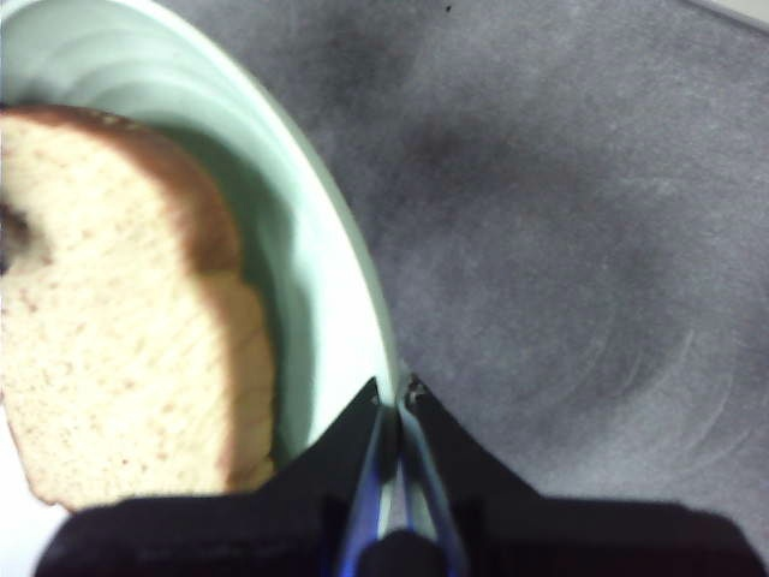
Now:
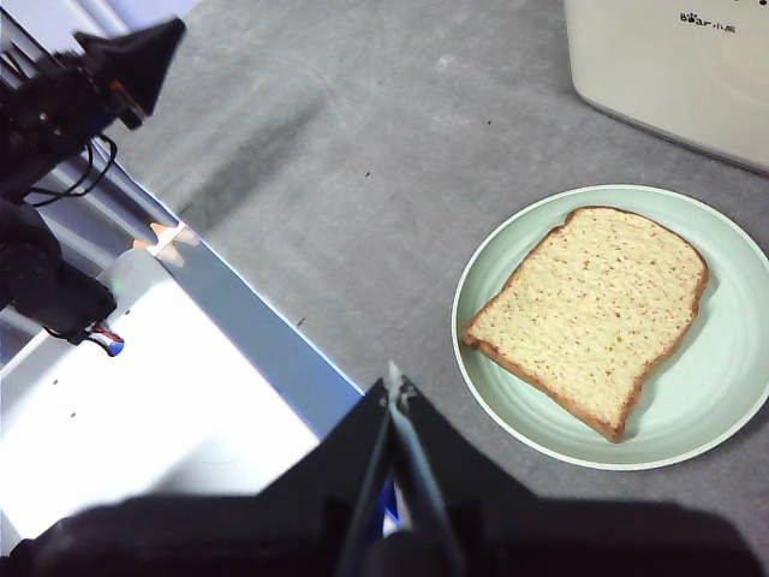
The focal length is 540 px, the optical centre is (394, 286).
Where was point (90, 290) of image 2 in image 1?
out of view
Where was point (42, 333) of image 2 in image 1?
out of view
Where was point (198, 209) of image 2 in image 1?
hidden
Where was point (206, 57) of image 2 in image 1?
out of view
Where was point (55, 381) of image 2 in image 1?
out of view
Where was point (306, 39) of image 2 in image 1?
out of view
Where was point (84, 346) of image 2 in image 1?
out of view
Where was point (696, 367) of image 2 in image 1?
out of view
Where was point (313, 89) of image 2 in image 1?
out of view
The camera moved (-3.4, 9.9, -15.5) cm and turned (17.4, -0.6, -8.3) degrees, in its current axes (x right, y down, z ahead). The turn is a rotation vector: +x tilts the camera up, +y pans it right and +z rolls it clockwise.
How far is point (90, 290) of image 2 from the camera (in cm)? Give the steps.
In image 1: out of view, so can't triangulate
Estimated depth: about 50.6 cm
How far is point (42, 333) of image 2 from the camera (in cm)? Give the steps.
In image 1: out of view, so can't triangulate
Estimated depth: about 55.1 cm
